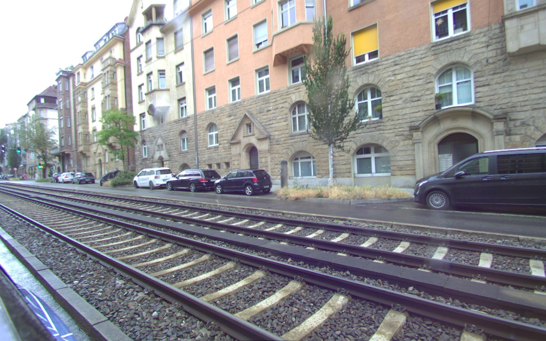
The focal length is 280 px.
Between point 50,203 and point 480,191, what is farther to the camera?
point 50,203

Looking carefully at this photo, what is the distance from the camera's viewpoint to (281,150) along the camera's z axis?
19.8 metres

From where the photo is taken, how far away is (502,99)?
11972 millimetres

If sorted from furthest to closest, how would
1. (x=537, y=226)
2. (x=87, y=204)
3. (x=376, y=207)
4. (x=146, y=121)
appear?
(x=146, y=121) → (x=87, y=204) → (x=376, y=207) → (x=537, y=226)

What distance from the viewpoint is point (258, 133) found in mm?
21139

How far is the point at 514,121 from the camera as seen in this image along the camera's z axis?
11.8m

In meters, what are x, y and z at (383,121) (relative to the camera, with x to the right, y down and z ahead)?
(6.14, -2.51, 15.21)

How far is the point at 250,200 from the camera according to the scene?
13.9 m

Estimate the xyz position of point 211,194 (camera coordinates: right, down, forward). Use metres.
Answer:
(-3.57, 1.52, 17.71)

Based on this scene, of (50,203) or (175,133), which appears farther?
(175,133)

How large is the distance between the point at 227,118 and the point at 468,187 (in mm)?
18114

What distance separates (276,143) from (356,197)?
373 inches

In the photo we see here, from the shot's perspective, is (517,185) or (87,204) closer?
(517,185)

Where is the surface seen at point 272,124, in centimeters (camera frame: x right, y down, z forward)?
(29, -311, 2029)

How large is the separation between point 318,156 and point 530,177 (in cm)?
1082

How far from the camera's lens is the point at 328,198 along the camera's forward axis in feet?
40.7

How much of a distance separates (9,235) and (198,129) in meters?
19.8

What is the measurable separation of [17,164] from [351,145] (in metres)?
86.2

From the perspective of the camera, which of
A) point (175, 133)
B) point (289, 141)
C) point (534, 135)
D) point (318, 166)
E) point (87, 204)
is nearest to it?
point (534, 135)

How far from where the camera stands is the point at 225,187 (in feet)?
55.1

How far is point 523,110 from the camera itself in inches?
456

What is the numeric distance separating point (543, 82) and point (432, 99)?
3888 mm

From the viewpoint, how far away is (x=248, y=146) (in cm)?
2209
